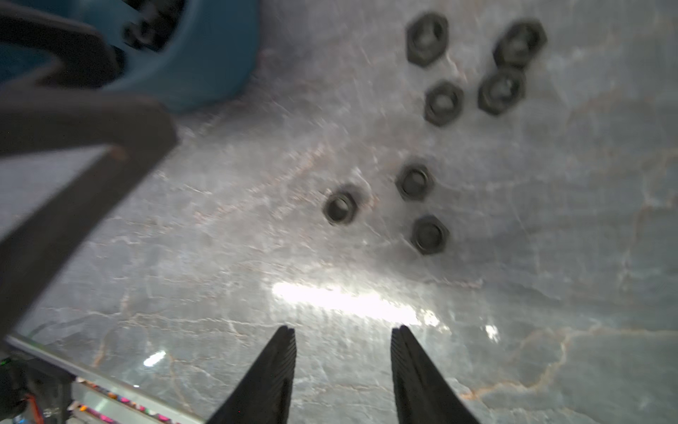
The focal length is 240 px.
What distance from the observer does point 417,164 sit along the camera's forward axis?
0.153m

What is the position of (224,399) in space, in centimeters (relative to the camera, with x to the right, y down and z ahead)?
(-10.1, 15.7, 20.7)

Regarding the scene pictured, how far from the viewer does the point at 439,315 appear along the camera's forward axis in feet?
0.496

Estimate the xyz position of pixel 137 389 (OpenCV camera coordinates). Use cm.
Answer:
(-20.6, 17.3, 24.1)

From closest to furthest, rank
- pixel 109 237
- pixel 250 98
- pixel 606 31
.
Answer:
1. pixel 606 31
2. pixel 250 98
3. pixel 109 237

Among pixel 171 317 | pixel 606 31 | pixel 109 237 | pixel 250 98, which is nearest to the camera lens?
pixel 606 31

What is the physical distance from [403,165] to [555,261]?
98 mm

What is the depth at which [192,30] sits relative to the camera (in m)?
0.126

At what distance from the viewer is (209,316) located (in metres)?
0.209

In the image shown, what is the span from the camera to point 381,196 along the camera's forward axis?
16.0 cm

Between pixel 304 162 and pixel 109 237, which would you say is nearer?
pixel 304 162

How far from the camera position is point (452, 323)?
0.149 meters

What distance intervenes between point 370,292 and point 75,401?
379 millimetres

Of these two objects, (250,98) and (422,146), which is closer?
(422,146)

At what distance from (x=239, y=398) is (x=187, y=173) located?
20.0cm

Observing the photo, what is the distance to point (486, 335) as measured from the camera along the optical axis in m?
0.144

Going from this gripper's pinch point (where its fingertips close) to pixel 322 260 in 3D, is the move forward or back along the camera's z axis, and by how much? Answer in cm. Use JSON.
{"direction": "forward", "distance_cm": 7.9}

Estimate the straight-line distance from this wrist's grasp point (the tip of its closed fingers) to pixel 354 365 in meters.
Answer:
0.093

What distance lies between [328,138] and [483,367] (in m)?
0.170

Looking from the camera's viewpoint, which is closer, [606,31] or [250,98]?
[606,31]

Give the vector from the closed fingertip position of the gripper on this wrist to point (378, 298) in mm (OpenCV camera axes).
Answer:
(26, 7, 68)

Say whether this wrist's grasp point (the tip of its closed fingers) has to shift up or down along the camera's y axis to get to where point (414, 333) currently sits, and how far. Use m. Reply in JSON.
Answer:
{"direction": "down", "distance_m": 0.027}

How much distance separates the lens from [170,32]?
0.198 meters

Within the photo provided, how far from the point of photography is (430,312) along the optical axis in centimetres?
15.3

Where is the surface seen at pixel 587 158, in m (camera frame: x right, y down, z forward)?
(0.133, -0.024, 0.127)

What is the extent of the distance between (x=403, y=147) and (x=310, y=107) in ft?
0.239

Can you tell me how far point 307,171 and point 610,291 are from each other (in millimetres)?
187
